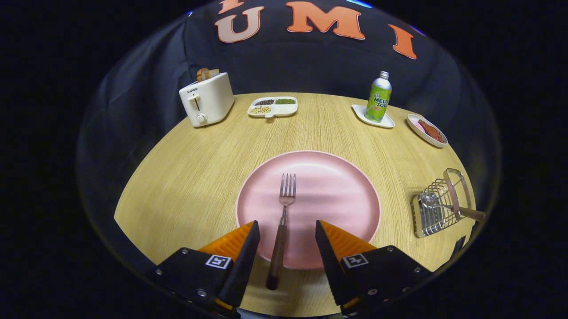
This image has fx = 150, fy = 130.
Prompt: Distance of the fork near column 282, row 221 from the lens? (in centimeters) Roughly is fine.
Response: 18

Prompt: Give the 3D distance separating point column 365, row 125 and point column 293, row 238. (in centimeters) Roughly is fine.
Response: 41

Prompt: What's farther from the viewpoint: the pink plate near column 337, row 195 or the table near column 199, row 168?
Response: table

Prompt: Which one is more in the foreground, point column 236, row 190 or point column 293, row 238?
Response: point column 293, row 238

